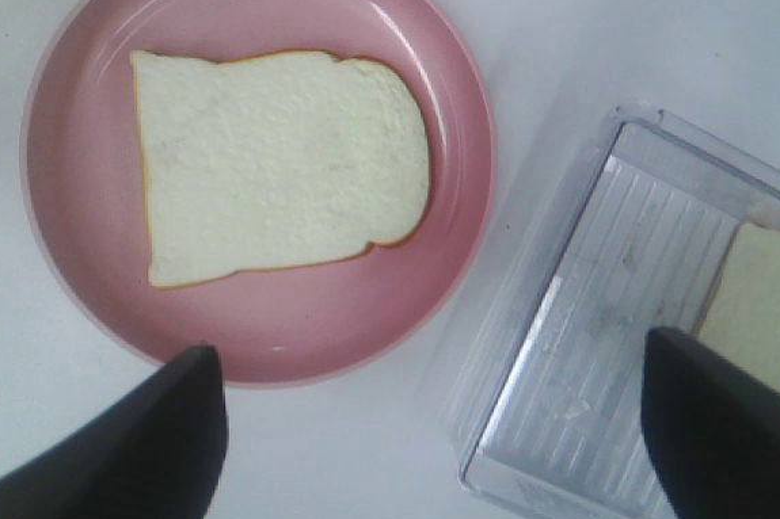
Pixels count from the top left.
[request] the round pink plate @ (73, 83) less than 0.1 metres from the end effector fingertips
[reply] nope
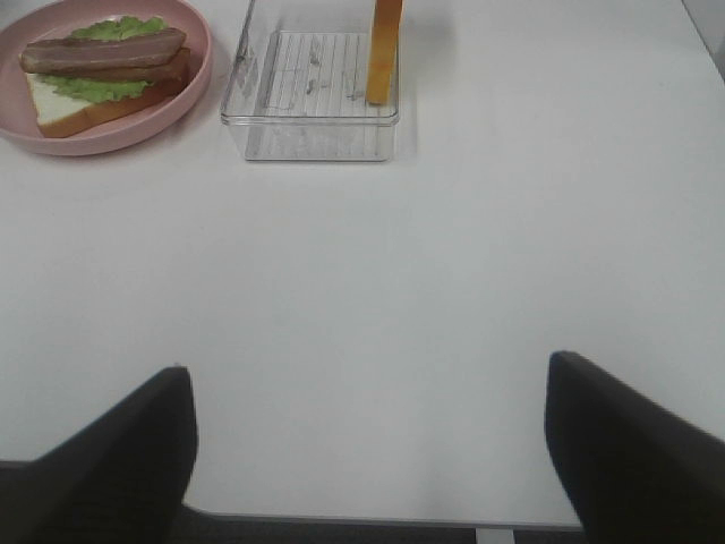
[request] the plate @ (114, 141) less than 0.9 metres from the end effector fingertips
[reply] yep
